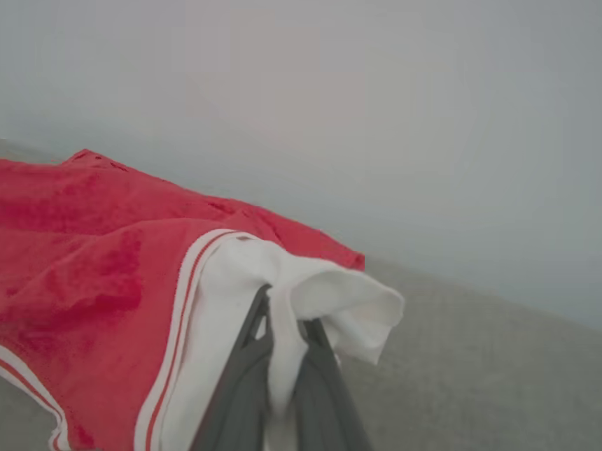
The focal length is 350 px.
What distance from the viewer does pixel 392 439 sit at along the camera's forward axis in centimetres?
24.0

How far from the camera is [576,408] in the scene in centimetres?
28.8

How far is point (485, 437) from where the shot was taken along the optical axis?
25.4 cm

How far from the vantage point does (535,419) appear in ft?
0.894

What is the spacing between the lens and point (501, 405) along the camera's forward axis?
27.7 centimetres

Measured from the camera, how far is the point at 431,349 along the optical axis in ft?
1.007

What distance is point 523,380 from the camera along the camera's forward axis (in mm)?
300

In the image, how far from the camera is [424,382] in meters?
0.280

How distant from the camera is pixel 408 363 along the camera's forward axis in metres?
0.290
